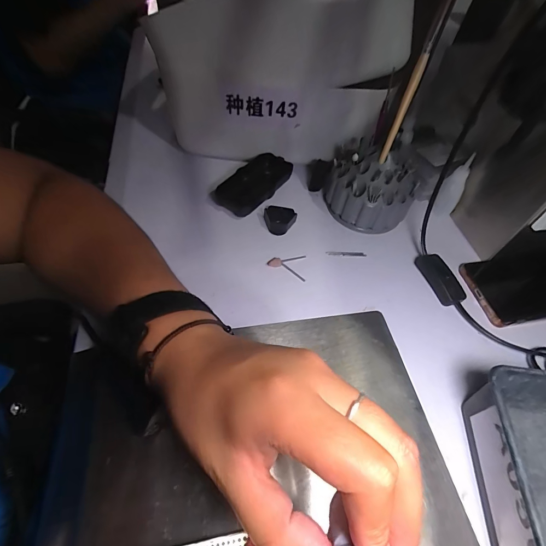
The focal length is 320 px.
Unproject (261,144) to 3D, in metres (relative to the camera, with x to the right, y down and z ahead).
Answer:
(-0.016, -0.171, 0.423)

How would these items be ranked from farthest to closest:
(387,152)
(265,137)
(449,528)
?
1. (265,137)
2. (387,152)
3. (449,528)

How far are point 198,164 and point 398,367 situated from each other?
0.360 metres

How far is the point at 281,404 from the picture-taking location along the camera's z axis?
134mm

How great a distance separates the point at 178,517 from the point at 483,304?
13.39 inches

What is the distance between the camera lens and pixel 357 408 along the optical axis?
0.470 feet

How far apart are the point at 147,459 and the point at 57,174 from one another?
264mm

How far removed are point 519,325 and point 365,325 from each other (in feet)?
0.546

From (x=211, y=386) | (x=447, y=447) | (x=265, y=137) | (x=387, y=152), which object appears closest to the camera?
(x=211, y=386)

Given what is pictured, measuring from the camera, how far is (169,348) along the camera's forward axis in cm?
19.6

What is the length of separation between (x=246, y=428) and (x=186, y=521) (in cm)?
13.8

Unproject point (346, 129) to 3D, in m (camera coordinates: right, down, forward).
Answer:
(0.094, -0.184, 0.406)

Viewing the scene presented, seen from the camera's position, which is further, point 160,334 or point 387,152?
point 387,152

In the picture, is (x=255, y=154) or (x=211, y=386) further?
(x=255, y=154)

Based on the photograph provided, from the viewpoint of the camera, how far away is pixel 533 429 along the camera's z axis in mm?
275

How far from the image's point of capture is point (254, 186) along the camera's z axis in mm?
420

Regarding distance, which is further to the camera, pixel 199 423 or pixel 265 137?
pixel 265 137

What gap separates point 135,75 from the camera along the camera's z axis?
25.58 inches

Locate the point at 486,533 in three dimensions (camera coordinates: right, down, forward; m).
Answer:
(0.151, 0.185, 0.231)

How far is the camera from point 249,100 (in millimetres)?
372

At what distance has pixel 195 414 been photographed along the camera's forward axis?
0.165 m

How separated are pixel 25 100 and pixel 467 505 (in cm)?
145.4

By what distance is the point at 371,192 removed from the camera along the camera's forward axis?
358 millimetres
